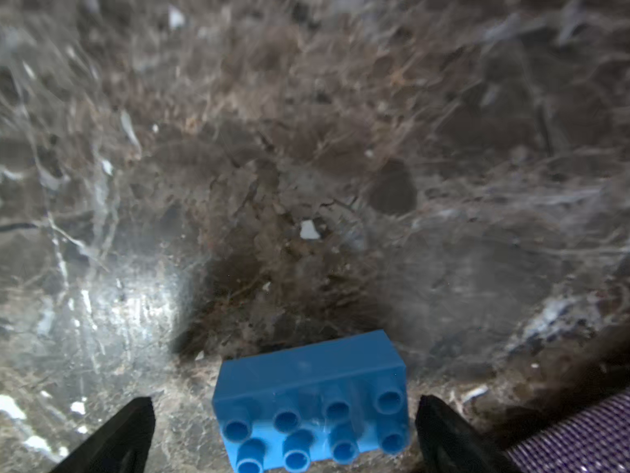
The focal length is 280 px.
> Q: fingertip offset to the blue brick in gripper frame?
Right: 0.9 cm, up: 0.6 cm, back: 0.2 cm
